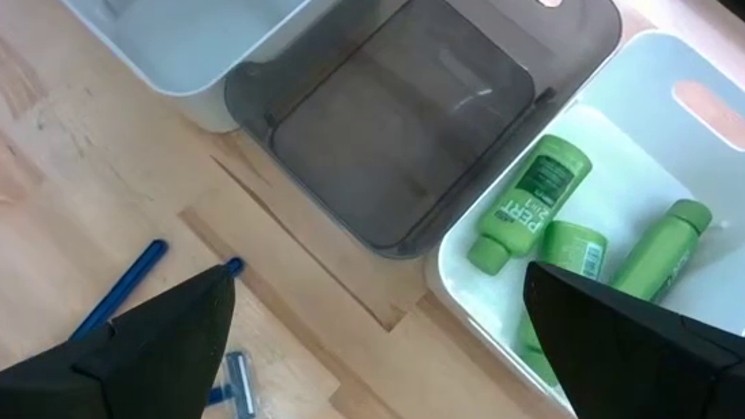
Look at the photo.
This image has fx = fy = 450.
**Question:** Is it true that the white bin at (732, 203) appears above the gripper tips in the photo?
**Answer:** Yes.

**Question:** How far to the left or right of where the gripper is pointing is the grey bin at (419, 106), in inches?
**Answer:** 1.5 in to the right, more or less.

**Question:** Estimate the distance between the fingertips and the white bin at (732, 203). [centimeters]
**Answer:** Estimated at 28.7 cm.

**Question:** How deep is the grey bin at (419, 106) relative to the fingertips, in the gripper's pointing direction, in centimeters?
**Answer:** 22.4 cm from the fingertips.

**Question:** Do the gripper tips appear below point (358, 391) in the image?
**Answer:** No.

